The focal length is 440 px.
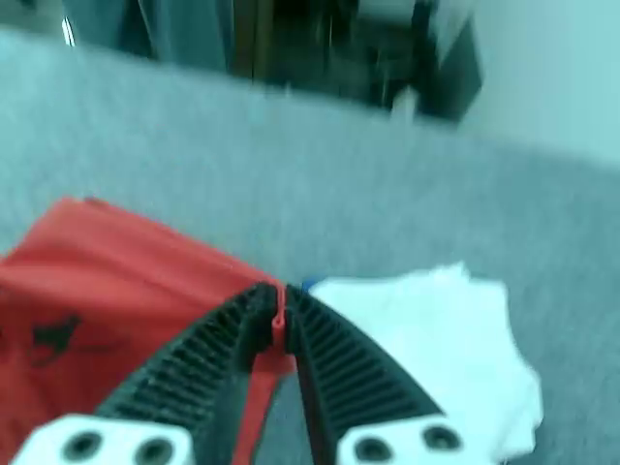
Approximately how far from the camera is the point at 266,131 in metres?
0.477

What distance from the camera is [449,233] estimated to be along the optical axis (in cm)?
44.3

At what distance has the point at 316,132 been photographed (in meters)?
0.485

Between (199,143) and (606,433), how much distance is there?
45.7 cm

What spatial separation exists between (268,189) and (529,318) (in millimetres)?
275

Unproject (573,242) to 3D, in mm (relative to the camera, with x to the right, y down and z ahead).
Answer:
(279, 16, 457)

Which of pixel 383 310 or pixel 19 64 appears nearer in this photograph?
pixel 383 310

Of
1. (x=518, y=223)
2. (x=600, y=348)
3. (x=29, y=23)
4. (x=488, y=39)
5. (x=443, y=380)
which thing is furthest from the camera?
(x=29, y=23)

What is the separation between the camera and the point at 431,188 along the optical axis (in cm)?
46.8

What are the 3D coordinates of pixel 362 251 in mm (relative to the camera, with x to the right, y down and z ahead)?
(56, 23, 420)

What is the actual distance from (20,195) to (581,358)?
53.0cm

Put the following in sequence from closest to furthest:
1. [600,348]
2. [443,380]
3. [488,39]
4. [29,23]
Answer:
[443,380] < [600,348] < [488,39] < [29,23]

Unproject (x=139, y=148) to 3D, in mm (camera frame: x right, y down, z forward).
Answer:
(-167, -79, 445)

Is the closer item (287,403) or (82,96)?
(287,403)

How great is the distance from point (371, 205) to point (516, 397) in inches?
8.33

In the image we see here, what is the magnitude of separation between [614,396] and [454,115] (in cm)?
112.7

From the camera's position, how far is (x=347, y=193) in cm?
45.1

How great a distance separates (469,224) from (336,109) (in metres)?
0.194

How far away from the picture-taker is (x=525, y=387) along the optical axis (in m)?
0.322

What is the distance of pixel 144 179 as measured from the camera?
1.406 feet

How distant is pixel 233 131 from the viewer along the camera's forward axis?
471 mm

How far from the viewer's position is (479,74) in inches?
49.14

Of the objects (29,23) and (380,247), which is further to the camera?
(29,23)
